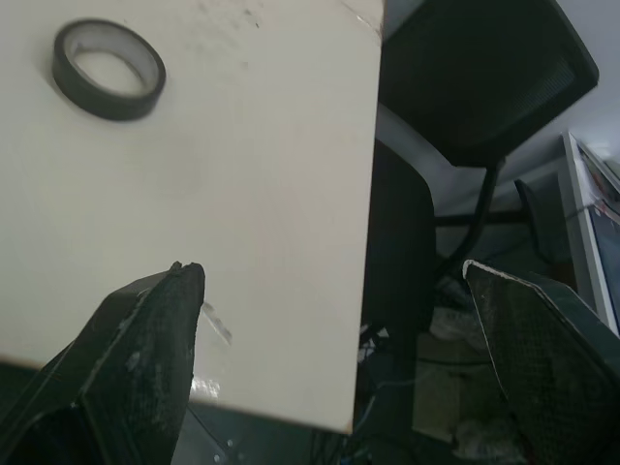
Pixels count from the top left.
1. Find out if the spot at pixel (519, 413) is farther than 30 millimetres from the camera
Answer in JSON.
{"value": true}
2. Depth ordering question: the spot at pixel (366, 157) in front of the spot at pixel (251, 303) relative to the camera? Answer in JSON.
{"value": false}
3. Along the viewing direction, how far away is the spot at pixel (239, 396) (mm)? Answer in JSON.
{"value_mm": 209}
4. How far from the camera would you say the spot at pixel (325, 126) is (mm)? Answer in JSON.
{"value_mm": 325}
